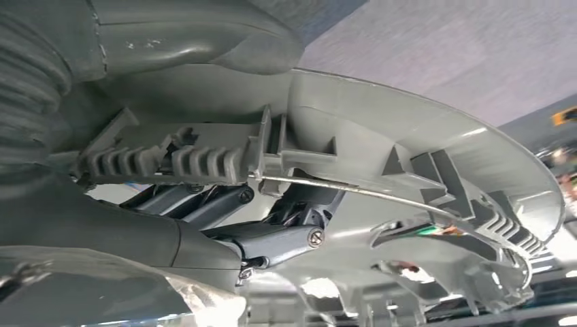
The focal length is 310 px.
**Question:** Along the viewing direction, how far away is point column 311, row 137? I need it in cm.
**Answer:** 11.8 cm

